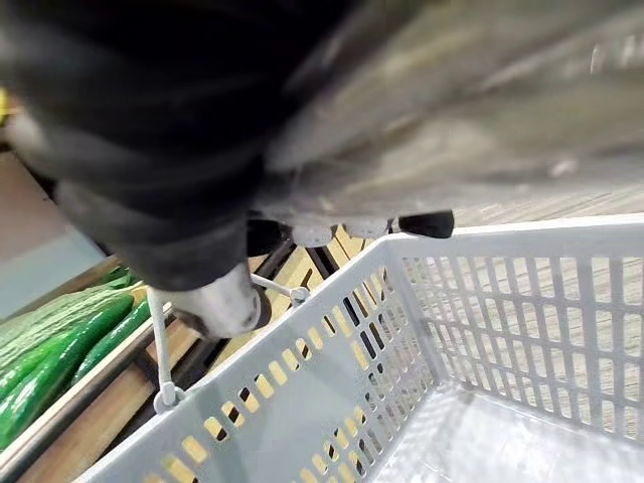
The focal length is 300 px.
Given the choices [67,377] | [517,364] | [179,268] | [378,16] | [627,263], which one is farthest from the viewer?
[67,377]

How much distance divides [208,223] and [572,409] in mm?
313

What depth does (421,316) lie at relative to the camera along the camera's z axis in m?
0.303

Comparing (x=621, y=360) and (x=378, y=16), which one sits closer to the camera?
(x=378, y=16)

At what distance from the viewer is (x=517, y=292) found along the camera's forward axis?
0.735ft

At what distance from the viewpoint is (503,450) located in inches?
10.09

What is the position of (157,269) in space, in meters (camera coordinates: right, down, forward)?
(-0.036, 0.004, 0.070)

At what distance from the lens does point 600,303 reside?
18.8 cm

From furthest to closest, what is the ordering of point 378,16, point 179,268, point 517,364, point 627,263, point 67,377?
point 67,377
point 517,364
point 627,263
point 179,268
point 378,16

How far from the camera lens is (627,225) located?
17.2cm

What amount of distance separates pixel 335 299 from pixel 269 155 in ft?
0.668

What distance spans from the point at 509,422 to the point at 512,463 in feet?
0.112

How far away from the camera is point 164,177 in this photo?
53mm

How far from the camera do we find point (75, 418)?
13.30 inches

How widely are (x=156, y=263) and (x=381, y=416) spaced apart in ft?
0.931

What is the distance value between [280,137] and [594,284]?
0.725ft

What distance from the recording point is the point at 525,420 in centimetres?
26.6

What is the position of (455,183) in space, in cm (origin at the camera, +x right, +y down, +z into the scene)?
(2.5, -1.2, 5.5)

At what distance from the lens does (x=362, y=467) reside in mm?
274

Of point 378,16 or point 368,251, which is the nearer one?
point 378,16

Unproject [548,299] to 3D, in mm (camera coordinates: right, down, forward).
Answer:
(161, 32, 209)

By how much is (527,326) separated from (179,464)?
0.257 meters

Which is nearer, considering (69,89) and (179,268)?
(69,89)
